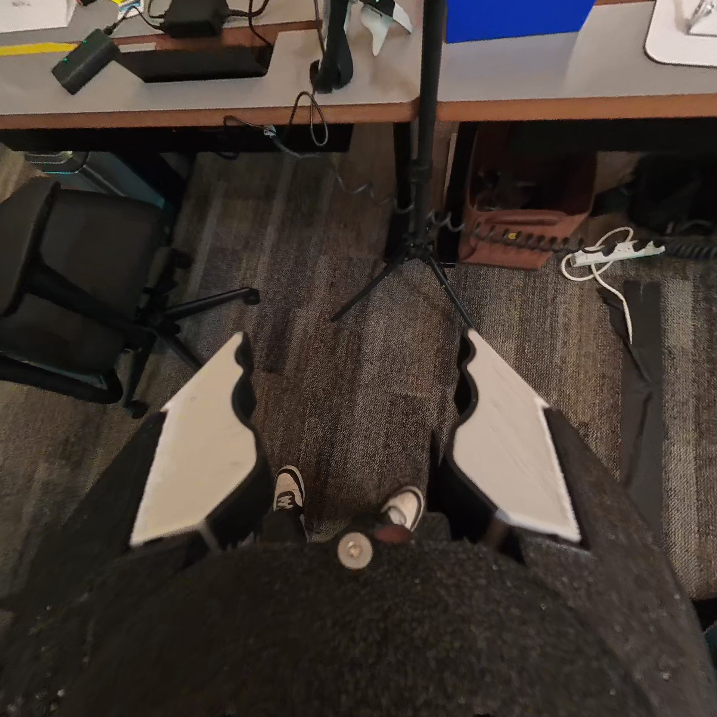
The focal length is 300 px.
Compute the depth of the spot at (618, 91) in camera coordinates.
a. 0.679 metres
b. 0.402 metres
b. 0.402 metres
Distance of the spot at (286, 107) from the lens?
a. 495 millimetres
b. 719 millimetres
a. 495 millimetres
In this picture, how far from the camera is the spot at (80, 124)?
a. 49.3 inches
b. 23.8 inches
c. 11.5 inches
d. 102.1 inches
b. 23.8 inches
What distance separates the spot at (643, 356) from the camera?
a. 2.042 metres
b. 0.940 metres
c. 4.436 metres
b. 0.940 metres
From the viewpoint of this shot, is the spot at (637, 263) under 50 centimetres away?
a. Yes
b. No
b. No
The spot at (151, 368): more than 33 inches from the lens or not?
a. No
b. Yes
b. Yes
